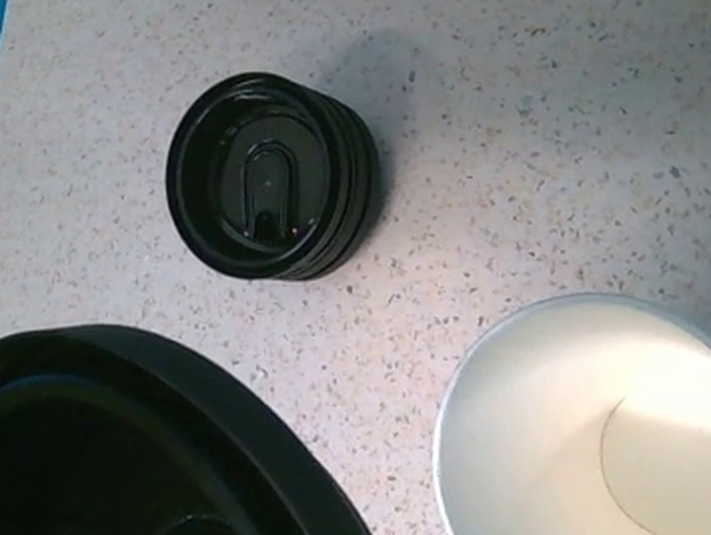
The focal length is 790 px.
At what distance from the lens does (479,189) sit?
35.1cm

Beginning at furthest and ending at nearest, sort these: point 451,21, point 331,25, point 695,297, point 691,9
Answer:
point 331,25 > point 451,21 > point 691,9 > point 695,297

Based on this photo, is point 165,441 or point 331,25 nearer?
point 165,441

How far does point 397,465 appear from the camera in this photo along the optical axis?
0.349m

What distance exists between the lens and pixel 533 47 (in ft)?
1.142

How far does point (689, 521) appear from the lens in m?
0.272

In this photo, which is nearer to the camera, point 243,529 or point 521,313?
point 243,529

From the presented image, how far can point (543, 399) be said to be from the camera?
0.251m

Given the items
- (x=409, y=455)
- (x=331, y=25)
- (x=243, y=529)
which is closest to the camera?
(x=243, y=529)

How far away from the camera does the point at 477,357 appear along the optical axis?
217 millimetres

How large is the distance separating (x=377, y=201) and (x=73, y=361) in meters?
0.289

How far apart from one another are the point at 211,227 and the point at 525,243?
5.70 inches

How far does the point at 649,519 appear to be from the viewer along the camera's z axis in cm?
27.9

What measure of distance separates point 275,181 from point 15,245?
289mm

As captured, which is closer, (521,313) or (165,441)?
(165,441)

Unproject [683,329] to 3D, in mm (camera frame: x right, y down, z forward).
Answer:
(78, 15, 184)

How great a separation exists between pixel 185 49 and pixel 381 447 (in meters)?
0.277

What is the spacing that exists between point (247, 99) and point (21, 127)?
0.300 meters

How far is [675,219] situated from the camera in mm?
298

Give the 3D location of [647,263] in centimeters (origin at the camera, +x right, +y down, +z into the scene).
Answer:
(11.2, -0.1, 30.1)

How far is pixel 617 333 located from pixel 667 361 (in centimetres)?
7.5

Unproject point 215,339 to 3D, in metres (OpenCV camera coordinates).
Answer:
(-0.077, 0.040, 0.431)

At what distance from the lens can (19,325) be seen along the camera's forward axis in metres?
0.548
